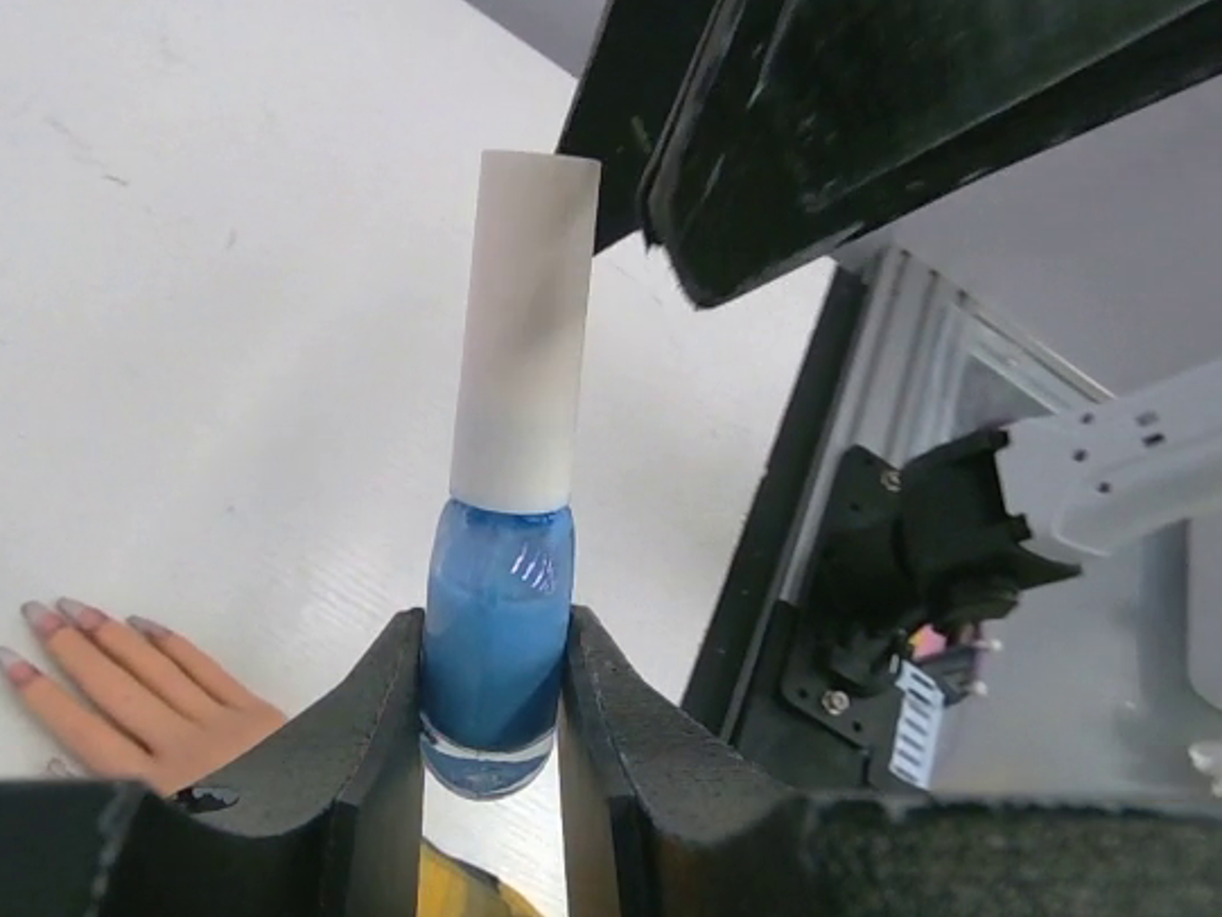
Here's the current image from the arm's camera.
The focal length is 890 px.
Judging from the image, the white cap @ (x=511, y=466) is about 4.3 centimetres long.
Taking its longest dimension, the small blue bottle @ (x=502, y=568) measures about 8.7 centimetres.
The span of the small blue bottle @ (x=502, y=568) from edge to edge is 1.6 centimetres.
The image puts the white cap @ (x=511, y=466) at a depth of 11.4 centimetres.
A grasp on the white cap @ (x=511, y=466) requires a jaw opening of about 1.4 centimetres.
